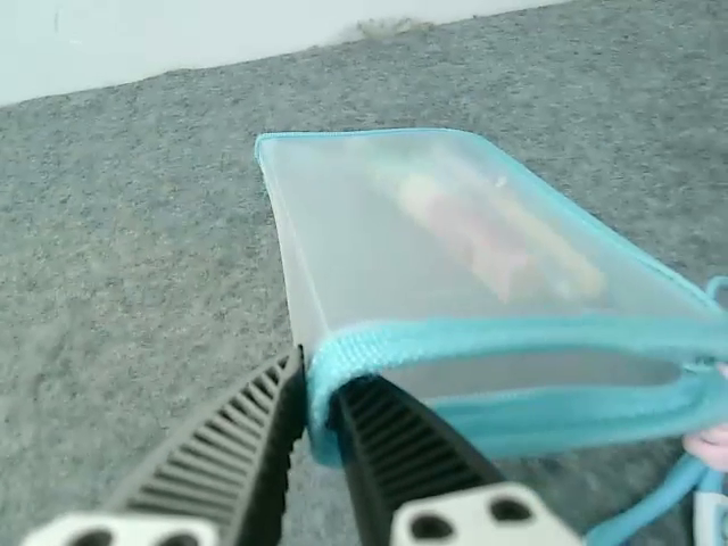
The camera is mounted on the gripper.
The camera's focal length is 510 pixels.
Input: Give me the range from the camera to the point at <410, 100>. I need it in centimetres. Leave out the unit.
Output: 30
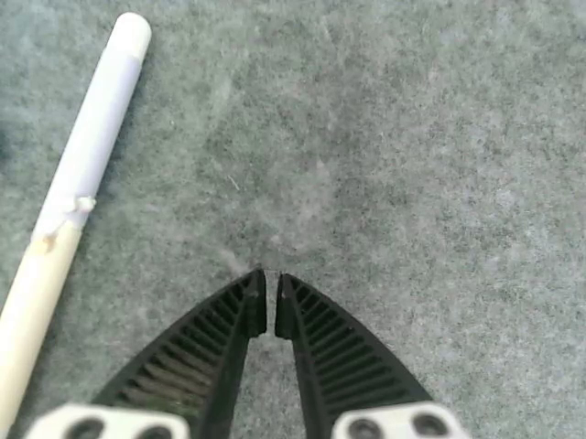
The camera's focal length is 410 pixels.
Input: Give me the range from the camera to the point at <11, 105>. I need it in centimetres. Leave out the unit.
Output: 13
